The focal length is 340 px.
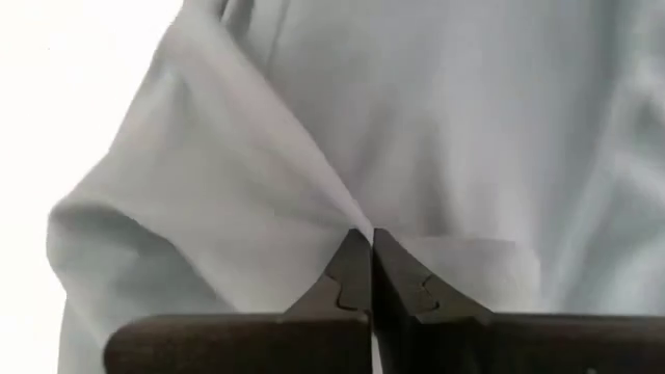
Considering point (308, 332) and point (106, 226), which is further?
point (106, 226)

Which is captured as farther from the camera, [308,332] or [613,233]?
[613,233]

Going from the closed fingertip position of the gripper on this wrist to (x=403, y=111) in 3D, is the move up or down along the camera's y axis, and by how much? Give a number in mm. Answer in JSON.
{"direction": "up", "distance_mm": 56}

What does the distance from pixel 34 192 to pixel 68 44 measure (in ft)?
0.278

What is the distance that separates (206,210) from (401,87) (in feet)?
0.357

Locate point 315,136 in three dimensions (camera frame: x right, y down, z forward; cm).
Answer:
(-0.9, -2.5, 16.6)

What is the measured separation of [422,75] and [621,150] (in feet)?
0.346

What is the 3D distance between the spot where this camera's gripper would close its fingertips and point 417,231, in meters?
0.066

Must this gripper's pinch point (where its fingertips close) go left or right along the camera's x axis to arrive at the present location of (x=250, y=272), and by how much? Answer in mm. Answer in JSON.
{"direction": "left", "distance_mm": 47}

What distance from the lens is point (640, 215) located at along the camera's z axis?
161mm

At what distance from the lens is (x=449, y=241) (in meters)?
0.167

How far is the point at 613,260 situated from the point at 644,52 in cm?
10.2

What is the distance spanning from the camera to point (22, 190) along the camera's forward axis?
0.187 meters

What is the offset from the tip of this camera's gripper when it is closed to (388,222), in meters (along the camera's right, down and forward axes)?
(0.016, -0.001, 0.057)

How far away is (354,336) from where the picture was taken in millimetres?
37

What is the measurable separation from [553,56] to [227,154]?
0.551 ft

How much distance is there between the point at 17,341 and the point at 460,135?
26.9 centimetres

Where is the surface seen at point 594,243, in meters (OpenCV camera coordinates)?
(0.131, 0.028, 0.167)

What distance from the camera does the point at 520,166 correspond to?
16.9 cm

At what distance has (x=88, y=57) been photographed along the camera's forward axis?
0.606 feet

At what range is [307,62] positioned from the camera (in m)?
0.163

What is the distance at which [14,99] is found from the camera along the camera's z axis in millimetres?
185

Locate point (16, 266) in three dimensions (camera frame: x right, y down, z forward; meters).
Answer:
(-0.179, 0.044, 0.188)

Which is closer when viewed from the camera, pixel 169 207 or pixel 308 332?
pixel 308 332

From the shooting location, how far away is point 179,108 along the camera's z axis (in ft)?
0.497
